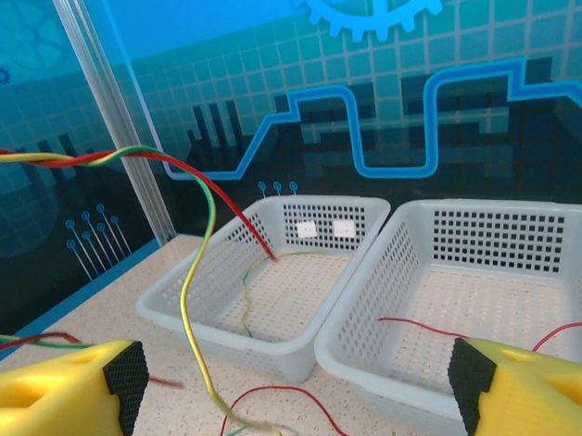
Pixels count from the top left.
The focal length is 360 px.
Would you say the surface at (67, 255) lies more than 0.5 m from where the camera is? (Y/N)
Y
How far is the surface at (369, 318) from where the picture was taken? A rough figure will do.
0.42 m
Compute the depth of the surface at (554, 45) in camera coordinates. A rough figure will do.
0.41 m
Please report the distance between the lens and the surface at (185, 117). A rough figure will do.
0.74 m
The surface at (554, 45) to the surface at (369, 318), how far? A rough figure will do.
0.38 m
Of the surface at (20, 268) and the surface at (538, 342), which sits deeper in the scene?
the surface at (20, 268)
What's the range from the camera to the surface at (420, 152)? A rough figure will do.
0.54 m
